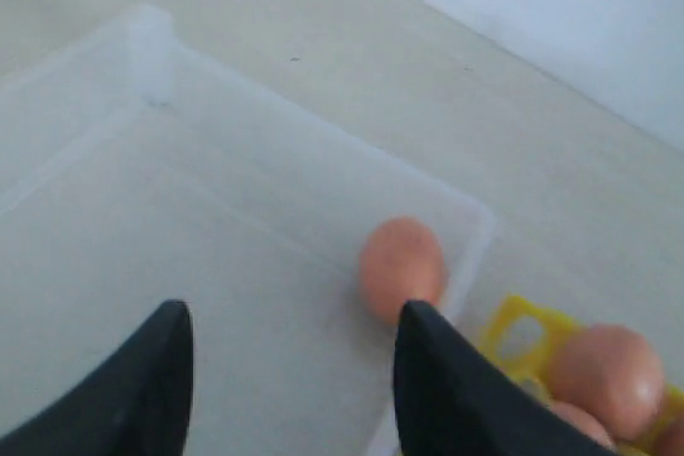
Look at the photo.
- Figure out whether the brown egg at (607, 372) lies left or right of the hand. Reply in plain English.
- Right, no doubt.
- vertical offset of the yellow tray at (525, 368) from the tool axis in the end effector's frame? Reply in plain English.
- Move 4.3 in down.
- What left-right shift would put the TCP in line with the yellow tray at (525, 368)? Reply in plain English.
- It comes to 4.1 in to the right.
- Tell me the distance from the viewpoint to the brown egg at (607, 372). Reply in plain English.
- About 10.0 in.
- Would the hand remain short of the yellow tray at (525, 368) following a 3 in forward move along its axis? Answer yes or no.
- yes
